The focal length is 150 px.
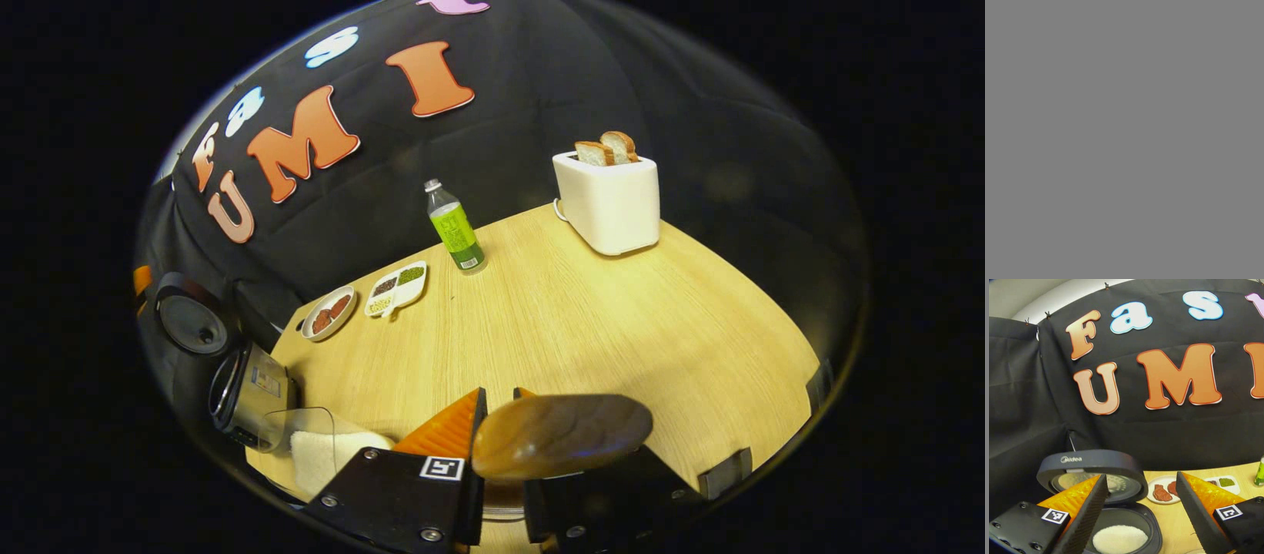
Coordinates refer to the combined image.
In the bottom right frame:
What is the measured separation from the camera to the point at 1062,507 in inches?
3.14

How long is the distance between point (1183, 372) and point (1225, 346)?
0.765 ft

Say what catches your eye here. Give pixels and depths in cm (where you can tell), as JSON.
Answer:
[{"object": "open rice cooker", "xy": [1118, 532]}, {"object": "round plate", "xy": [1153, 495], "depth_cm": 57.1}]

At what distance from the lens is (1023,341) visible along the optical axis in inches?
31.83

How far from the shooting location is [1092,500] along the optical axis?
0.096 m

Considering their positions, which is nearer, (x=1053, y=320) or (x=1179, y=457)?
(x=1179, y=457)

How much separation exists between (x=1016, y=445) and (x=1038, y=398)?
406mm

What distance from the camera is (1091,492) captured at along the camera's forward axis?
0.348ft

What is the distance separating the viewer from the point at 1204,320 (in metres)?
0.449

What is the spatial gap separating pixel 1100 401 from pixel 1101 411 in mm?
67

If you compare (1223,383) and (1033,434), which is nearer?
(1223,383)

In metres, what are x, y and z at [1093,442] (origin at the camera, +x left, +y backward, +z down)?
(0.262, -1.127, 0.233)

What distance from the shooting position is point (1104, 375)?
2.632 ft

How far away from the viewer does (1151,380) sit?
0.668m

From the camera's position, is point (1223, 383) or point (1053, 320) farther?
point (1053, 320)

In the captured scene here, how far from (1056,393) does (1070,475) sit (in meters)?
0.935

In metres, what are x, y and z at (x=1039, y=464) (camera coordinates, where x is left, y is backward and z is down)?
(0.562, -0.789, 0.345)

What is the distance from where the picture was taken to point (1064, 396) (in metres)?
1.042
